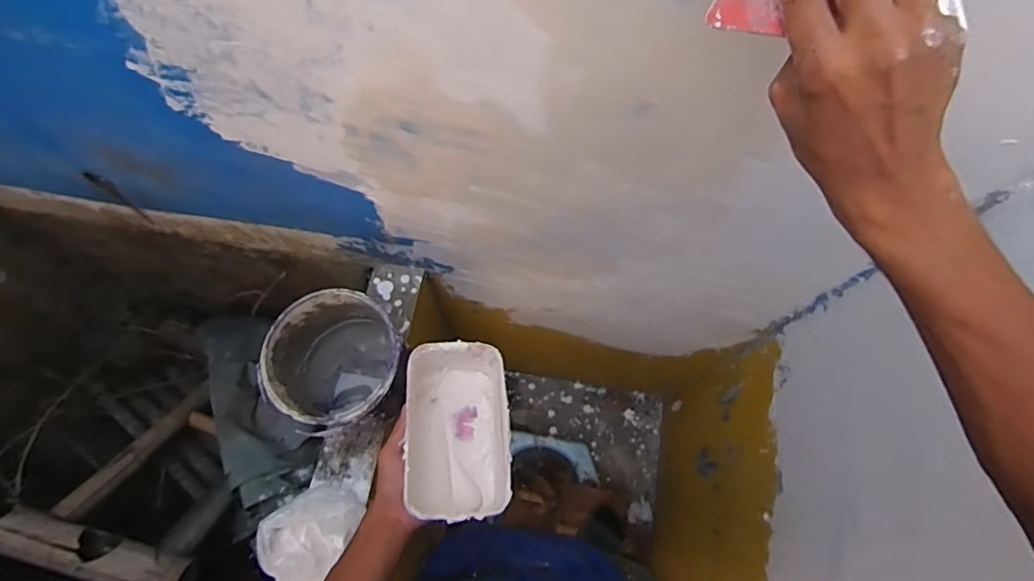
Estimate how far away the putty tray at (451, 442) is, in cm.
60.7
